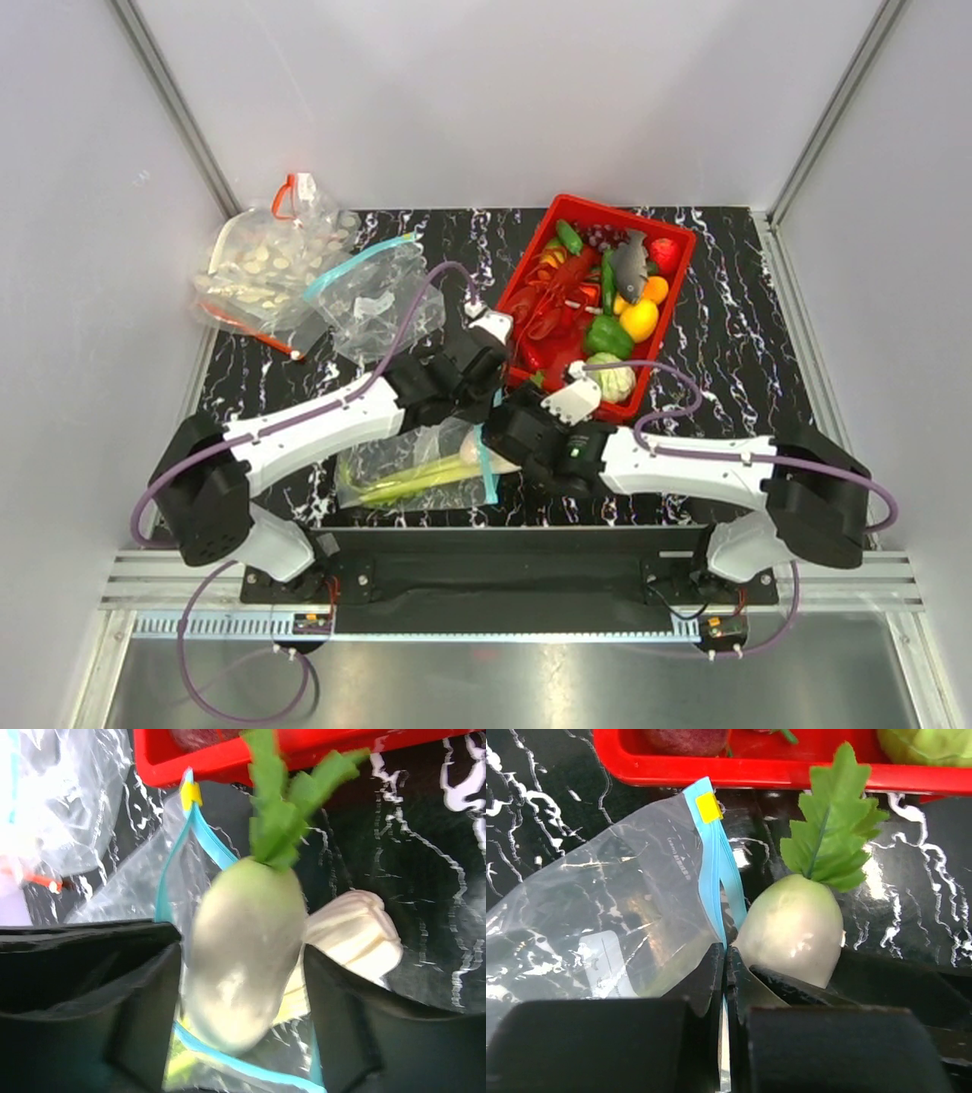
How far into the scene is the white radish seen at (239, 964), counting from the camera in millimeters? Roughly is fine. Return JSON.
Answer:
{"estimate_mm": 131}
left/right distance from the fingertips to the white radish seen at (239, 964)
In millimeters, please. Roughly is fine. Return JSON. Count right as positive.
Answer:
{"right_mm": -1}
